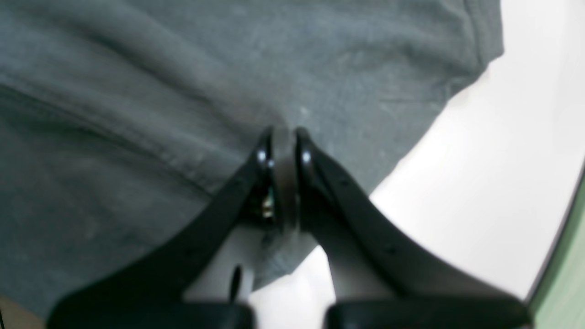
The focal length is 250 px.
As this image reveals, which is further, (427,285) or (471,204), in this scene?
(471,204)

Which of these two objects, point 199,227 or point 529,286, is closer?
point 199,227

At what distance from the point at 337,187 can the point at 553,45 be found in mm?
201

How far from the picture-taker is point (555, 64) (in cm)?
16.8

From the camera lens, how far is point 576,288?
21.7 cm

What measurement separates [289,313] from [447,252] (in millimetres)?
106

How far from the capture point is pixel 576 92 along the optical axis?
0.587 ft

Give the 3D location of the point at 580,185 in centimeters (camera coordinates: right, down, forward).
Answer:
(23.4, 1.7, 20.0)

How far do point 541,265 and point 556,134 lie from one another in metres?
0.104

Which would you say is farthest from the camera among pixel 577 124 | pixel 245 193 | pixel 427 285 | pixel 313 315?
pixel 577 124

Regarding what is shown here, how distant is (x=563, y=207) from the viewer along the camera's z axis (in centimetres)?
19.4

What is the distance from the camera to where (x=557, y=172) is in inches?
7.26

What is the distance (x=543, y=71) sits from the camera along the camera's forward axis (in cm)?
16.4

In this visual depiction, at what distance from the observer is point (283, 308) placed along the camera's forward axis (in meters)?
0.126

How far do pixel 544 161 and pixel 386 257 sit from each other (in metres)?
0.204

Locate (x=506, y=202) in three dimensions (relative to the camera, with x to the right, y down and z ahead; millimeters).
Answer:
(146, 26, 170)

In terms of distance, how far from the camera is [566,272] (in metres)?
0.208

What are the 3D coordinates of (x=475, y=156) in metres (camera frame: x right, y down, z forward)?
(0.114, -0.005, 0.156)

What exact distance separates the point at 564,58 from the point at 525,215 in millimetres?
113

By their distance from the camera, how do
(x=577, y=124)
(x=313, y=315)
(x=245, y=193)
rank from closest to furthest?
(x=245, y=193)
(x=313, y=315)
(x=577, y=124)

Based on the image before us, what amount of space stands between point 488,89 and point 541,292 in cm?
17.8

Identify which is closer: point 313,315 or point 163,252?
point 163,252

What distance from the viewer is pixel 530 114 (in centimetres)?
16.6
